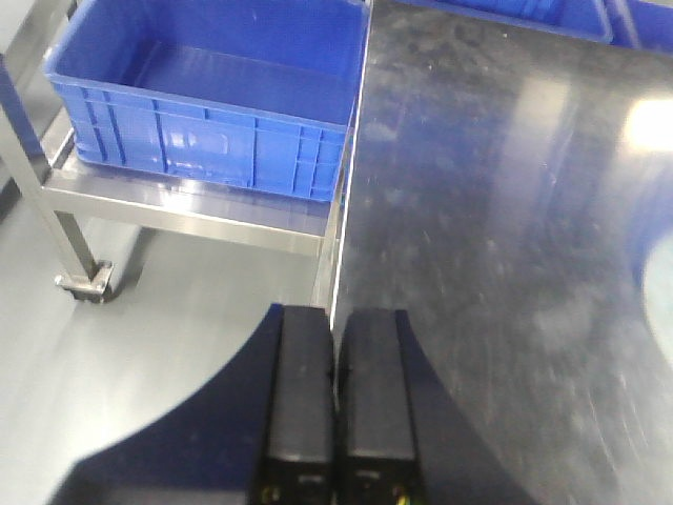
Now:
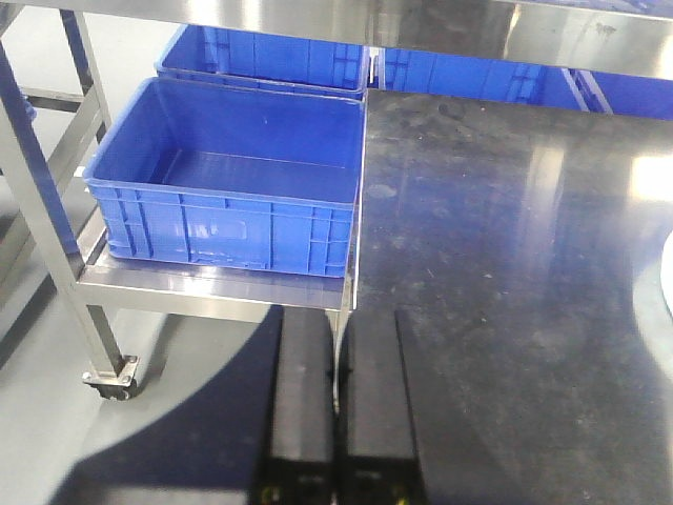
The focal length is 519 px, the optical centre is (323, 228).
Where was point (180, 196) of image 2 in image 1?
[154, 102]
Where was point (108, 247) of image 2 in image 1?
[77, 150]
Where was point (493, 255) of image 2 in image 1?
[499, 218]
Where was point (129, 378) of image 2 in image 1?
[104, 283]
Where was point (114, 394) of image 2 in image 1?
[88, 297]
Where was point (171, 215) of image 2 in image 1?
[145, 121]
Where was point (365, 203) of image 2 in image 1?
[359, 146]
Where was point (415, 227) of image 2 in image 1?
[415, 179]
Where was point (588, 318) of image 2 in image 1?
[595, 300]
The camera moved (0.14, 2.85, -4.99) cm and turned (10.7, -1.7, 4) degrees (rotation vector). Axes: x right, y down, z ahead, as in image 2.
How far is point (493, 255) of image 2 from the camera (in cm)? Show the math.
Same point in image 1: (499, 218)
Lens distortion: small
Corrected for the turn = (499, 218) rotated by (-10.7, 1.7, -4) degrees = (521, 303)
Disparity in y = 303 − 255 = 48 px
Pixels from centre = 303 − 228 = 75 px
Depth = (focal length × move down − pixels from centre × move ahead) / disparity = (519 × 2.85 − 75 × (-4.99)) / 48 = (1479.15 − (-374.25)) / 48 = 1853.4 / 48 = 38.6 cm
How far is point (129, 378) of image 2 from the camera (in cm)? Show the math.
Same point in image 1: (104, 283)
Lens distortion: small
Corrected for the turn = (104, 283) rotated by (-10.7, 1.7, -4) degrees = (121, 398)
Disparity in y = 398 − 378 = 20 px
Pixels from centre = 398 − 228 = 170 px
Depth = (focal length × move down − pixels from centre × move ahead) / disparity = (519 × 2.85 − 170 × (-4.99)) / 20 = (1479.15 − (-848.3)) / 20 = 2327.45 / 20 = 116.4 cm
